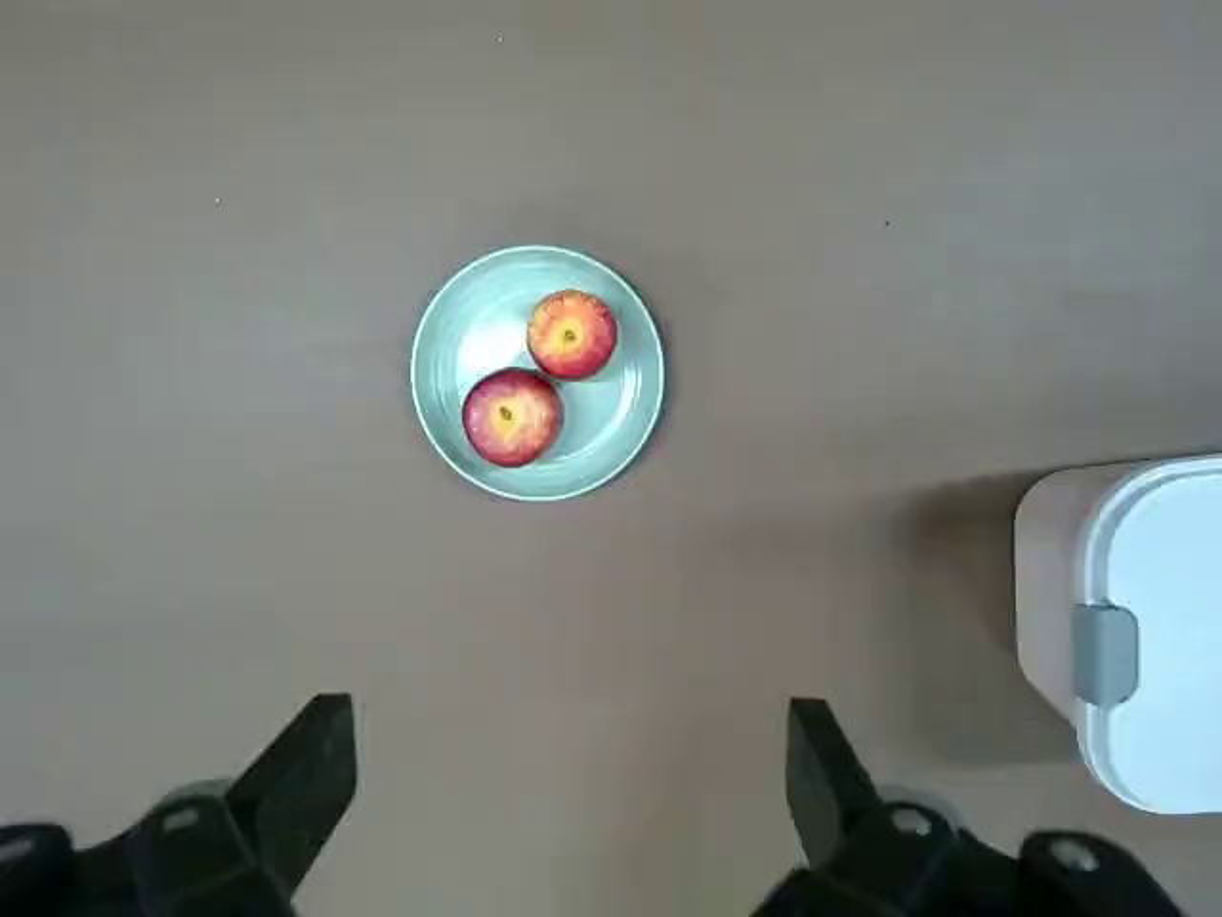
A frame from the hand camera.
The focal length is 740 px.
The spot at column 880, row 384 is 0.0 cm above the table.
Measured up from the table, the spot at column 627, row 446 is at 1.9 cm.
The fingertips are 46.6 cm off the table.
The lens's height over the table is 61.4 cm.
